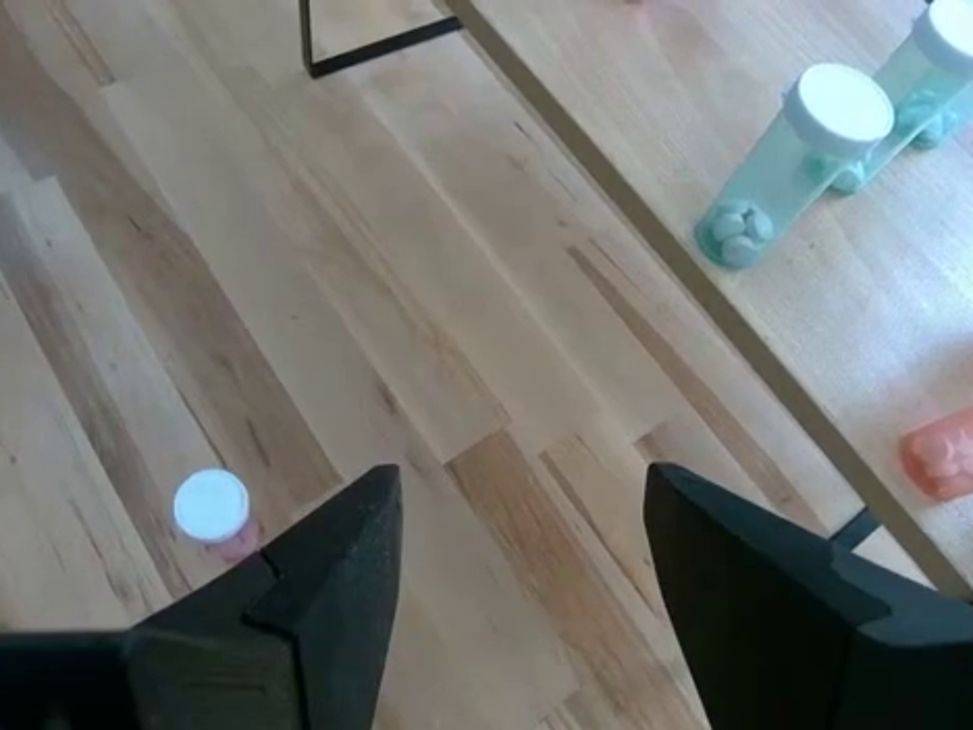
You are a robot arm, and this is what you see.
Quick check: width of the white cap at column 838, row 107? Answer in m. Roughly 0.025 m
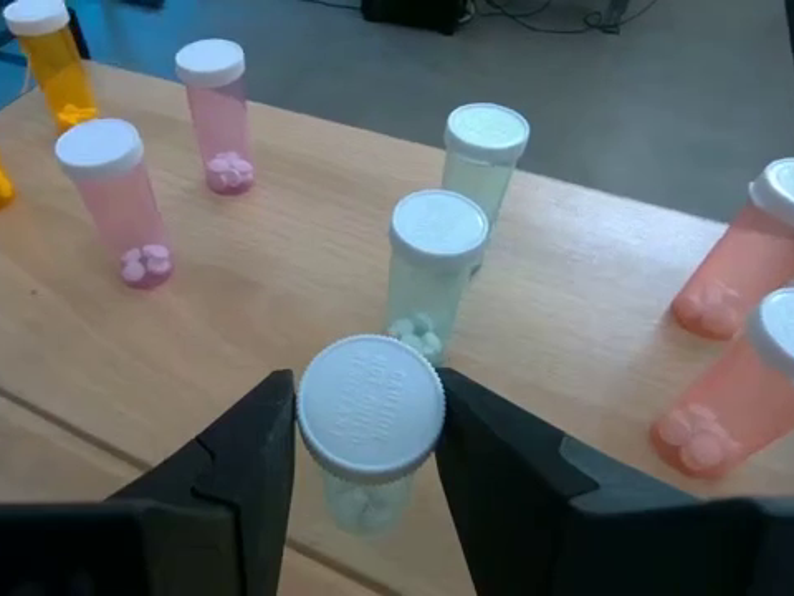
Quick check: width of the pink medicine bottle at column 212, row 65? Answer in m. Roughly 0.022 m
